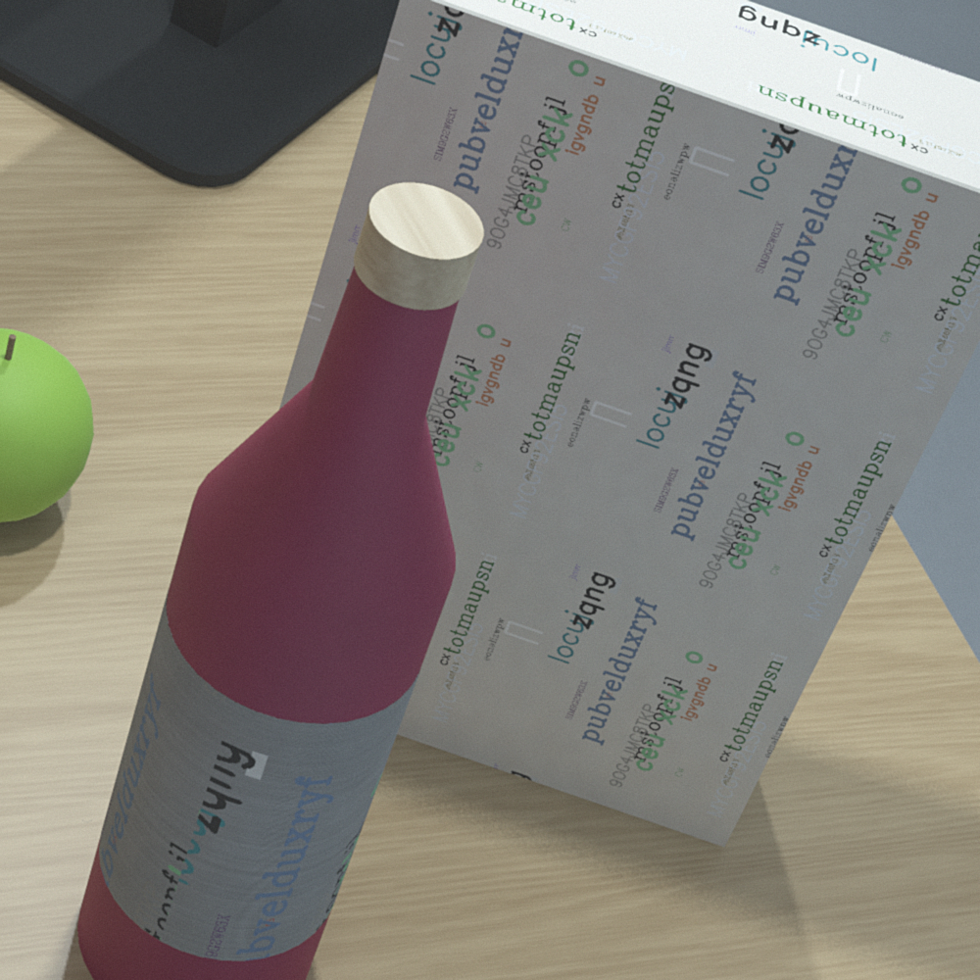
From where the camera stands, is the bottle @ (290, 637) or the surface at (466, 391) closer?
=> It's the bottle @ (290, 637).
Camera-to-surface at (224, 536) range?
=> Looks like 0.788 meters.
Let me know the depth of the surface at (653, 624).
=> It's about 0.964 meters away.
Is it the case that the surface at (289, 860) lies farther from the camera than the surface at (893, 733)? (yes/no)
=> no
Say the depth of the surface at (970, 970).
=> The camera is 1.014 meters from the surface at (970, 970).
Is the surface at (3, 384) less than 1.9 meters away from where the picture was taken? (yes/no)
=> yes
